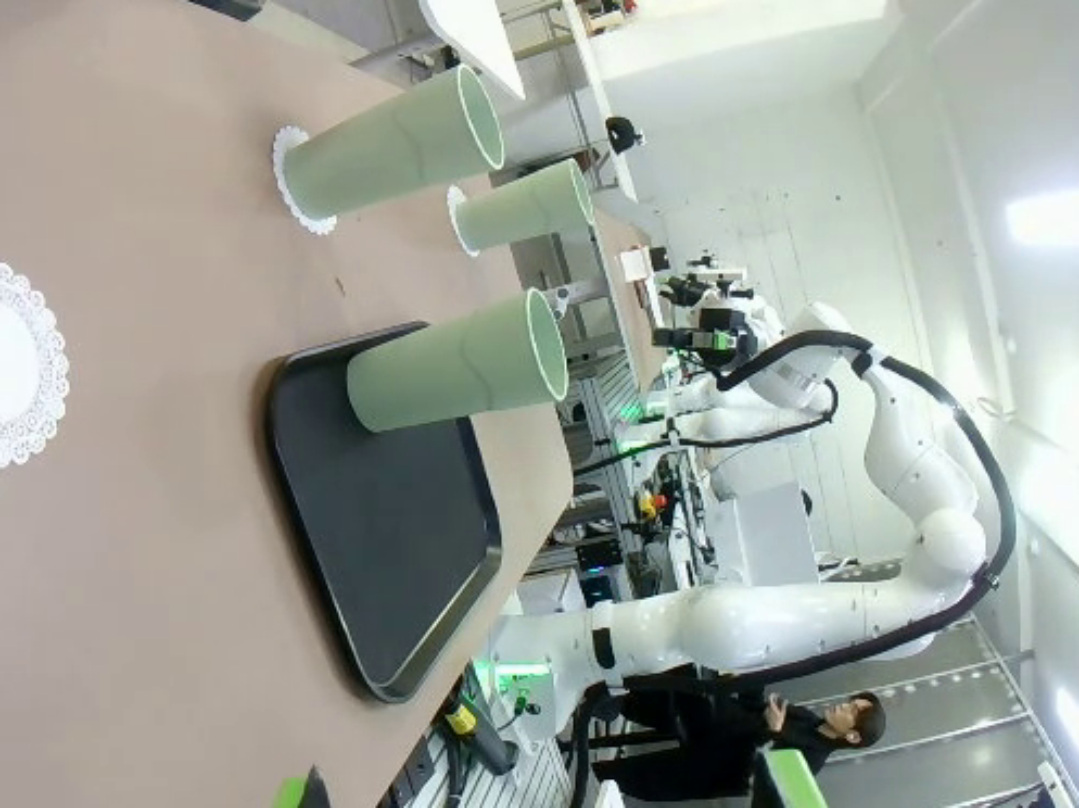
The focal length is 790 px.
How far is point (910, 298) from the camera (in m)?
4.747
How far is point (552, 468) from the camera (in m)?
1.113
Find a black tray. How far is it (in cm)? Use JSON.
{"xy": [394, 515], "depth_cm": 63.3}
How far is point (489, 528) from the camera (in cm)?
82.0
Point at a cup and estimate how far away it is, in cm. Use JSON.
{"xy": [487, 359], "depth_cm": 55.3}
